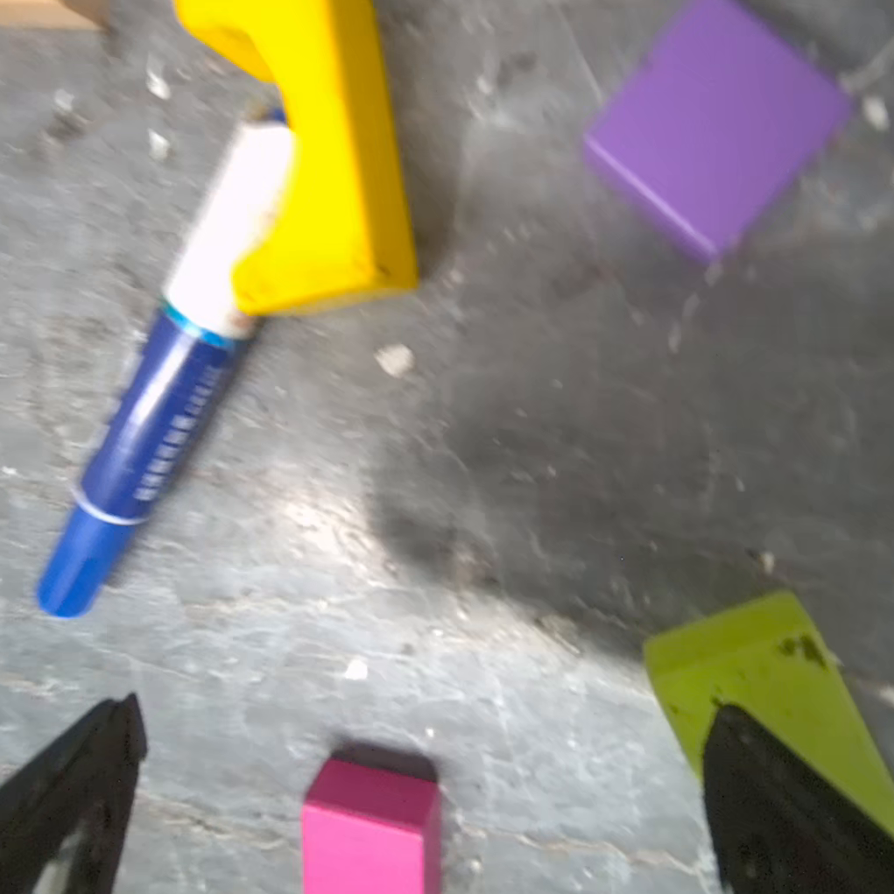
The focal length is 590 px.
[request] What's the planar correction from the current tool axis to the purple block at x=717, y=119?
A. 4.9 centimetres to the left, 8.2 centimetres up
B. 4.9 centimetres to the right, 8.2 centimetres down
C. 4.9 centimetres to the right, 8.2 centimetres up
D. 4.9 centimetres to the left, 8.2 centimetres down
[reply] C
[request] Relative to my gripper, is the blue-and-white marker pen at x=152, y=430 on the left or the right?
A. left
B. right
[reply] A
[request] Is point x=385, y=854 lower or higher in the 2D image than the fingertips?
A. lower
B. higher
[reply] A
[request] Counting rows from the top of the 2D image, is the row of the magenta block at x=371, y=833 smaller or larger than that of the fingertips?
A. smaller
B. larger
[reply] B
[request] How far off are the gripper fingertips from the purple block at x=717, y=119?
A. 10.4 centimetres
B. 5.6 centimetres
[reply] A
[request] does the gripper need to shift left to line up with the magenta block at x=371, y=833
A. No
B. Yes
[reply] B
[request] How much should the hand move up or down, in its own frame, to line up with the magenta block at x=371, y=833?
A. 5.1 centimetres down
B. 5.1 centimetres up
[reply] A
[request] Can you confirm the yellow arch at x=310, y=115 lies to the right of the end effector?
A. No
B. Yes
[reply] A
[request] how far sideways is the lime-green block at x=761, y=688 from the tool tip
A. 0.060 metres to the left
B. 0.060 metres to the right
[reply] B
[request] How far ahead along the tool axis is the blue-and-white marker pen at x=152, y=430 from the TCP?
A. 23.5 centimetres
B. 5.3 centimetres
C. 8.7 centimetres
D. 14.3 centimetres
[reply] B
